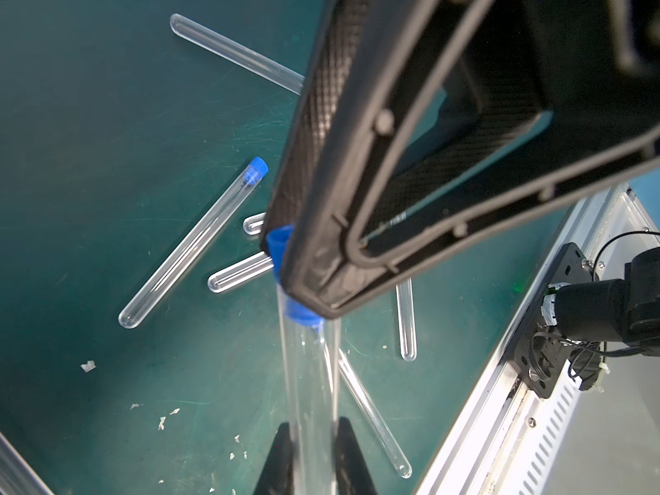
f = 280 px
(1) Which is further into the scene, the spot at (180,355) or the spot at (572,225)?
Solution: spot at (572,225)
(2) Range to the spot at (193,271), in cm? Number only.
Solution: 20.4
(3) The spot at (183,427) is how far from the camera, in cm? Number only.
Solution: 18.3
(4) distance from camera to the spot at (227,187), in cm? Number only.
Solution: 22.7
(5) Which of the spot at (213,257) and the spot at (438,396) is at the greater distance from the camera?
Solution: spot at (438,396)
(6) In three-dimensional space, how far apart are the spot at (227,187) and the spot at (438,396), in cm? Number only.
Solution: 26.9
